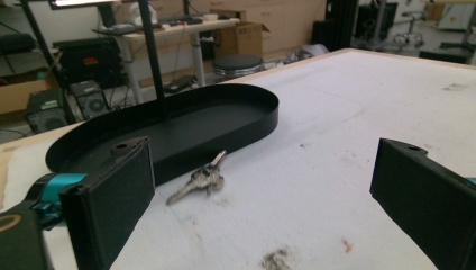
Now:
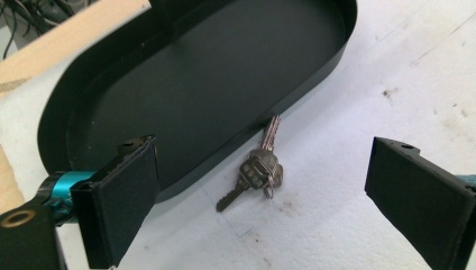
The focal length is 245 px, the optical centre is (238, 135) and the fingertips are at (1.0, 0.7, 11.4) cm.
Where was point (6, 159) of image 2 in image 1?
[6, 175]
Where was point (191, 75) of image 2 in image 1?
[171, 135]
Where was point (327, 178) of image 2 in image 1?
[257, 186]
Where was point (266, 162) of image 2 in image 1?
[211, 171]
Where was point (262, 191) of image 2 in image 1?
[205, 191]
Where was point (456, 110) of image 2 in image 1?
[348, 153]
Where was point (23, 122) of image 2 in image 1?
[35, 155]
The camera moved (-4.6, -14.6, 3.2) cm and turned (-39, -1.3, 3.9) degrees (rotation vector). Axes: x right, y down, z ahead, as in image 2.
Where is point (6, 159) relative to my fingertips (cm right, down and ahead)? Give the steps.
Match in image 1: (6, 175)
Lens distortion: small
Corrected for the turn = (6, 175) rotated by (39, 1.3, -3.9) degrees = (-11, 15)
Disparity in y = 15 − 159 = -144 px
Pixels from centre = 15 − 135 = -120 px
Depth = (focal length × move down − pixels from centre × move ahead) ÷ disparity = (245 × (-14.6) − (-120) × 3.2) ÷ (-144) = (-3577 − (-384)) ÷ (-144) = -3193 ÷ (-144) = 22.2 cm
Right of the camera ≈ -21.3 cm
Down from the camera ≈ 2.2 cm
Offset = (right, down, depth) − fingertips = (-21.3, 2.2, 22.2) − (1.0, 0.7, 11.4) = (-22.3, 1.5, 10.8) cm
Between the fingers? no
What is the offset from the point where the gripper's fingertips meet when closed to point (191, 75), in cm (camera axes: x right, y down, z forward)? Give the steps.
Match in image 1: (171, 135)
Lens distortion: small
Corrected for the turn = (171, 135) rotated by (39, 1.3, -3.9) degrees = (153, -56)
Disparity in y = -56 − 75 = -131 px
Pixels from centre = -56 − 135 = -191 px
Depth = (focal length × move down − pixels from centre × move ahead) ÷ disparity = (245 × (-14.6) − (-191) × 3.2) ÷ (-131) = (-3577 − (-611.2)) ÷ (-131) = -2965.8 ÷ (-131) = 22.6 cm
Right of the camera = (x − centre x) × depth ÷ focal length = (191 − 238) × 22.6 ÷ 245 = -4.3 cm
Down from the camera = (y − centre y) × depth ÷ focal length = (75 − 135) × 22.6 ÷ 245 = -5.5 cm
Offset = (right, down, depth) − fingertips = (-4.3, -5.5, 22.6) − (1.0, 0.7, 11.4) = (-5.3, -6.2, 11.2) cm
Between the fingers? no
